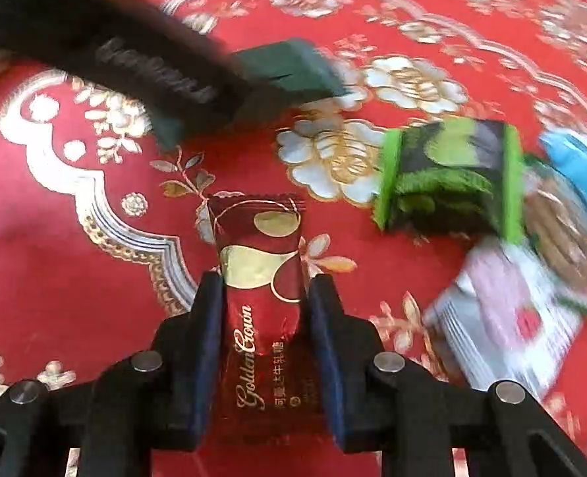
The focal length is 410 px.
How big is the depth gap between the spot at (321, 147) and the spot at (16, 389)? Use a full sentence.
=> From the viewpoint, the spot at (321, 147) is farther than the spot at (16, 389) by approximately 0.123m.
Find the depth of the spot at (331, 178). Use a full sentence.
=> The spot at (331, 178) appears at a camera distance of 0.177m.
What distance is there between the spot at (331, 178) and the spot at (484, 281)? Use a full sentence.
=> The spot at (484, 281) lies at a distance from the spot at (331, 178) of about 0.080m.
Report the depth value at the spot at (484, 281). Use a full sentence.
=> The distance between the lens and the spot at (484, 281) is 0.131m.
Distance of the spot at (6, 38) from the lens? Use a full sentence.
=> The distance between the lens and the spot at (6, 38) is 0.053m.
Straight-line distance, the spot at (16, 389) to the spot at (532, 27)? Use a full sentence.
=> The real-world distance between the spot at (16, 389) and the spot at (532, 27) is approximately 0.408m.
